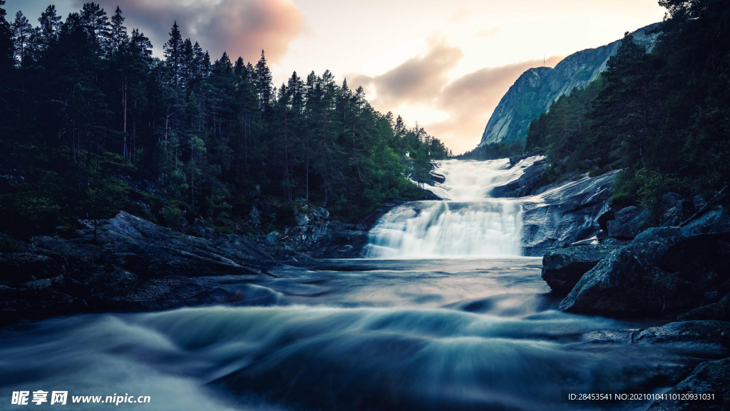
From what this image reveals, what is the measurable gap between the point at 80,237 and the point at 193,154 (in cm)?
2103

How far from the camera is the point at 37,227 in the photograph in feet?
39.2

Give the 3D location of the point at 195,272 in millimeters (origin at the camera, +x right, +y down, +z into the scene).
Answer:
(-6198, 2440, 11664)

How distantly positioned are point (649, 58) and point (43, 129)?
53034 millimetres

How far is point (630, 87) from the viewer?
20094mm

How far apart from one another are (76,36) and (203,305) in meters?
54.9

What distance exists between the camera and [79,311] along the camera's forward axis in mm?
8805

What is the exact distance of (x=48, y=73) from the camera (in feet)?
133

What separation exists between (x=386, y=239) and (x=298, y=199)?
42.0 ft

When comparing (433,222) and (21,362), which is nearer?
(21,362)

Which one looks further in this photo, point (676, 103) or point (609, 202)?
point (609, 202)

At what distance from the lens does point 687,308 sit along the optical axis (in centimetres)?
693

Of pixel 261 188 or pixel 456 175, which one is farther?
pixel 456 175

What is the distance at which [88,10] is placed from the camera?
48469 mm

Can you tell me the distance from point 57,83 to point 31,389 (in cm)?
4588

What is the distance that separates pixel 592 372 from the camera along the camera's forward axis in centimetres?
473

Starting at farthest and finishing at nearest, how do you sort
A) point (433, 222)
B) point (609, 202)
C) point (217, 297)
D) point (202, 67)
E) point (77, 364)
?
point (202, 67), point (433, 222), point (609, 202), point (217, 297), point (77, 364)

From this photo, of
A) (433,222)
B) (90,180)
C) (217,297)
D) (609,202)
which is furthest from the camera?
(433,222)

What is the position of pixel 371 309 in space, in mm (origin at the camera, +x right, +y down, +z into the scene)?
(205, 3133, 9625)

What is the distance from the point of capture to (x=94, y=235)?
13.0 metres

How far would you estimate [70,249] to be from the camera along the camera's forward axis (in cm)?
1105

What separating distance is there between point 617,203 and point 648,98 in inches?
296

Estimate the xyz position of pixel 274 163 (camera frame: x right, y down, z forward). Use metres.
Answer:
(-11.05, -5.07, 38.72)
